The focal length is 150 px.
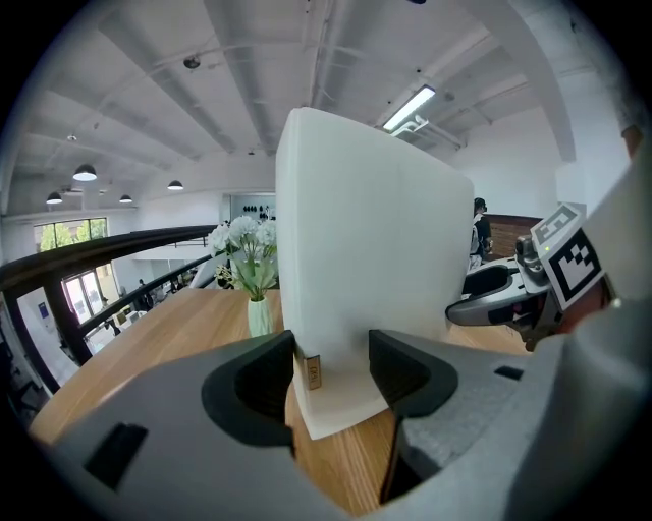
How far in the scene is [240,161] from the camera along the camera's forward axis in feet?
15.732

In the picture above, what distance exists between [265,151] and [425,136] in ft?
15.674

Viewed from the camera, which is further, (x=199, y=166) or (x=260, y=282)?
(x=199, y=166)

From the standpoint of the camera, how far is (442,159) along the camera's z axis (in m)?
2.705

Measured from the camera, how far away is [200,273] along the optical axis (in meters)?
2.736

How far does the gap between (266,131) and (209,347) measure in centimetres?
516.3

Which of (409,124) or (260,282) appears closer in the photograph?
(260,282)

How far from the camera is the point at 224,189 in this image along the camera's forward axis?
16.141 feet

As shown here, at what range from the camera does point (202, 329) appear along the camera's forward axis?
33.3 centimetres

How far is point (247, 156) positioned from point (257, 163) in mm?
494

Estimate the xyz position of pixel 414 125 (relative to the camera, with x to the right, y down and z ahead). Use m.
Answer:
(1.459, -2.237, 1.921)

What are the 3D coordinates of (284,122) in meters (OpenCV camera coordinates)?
(-1.105, -3.445, 3.102)

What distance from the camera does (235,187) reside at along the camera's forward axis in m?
5.044

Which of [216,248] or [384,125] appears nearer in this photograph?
[216,248]

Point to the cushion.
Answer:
(377, 244)

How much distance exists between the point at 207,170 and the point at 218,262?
3.902 meters

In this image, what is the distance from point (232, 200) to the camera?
5887 millimetres

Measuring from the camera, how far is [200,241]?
505.8 centimetres

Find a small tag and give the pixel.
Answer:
(314, 371)
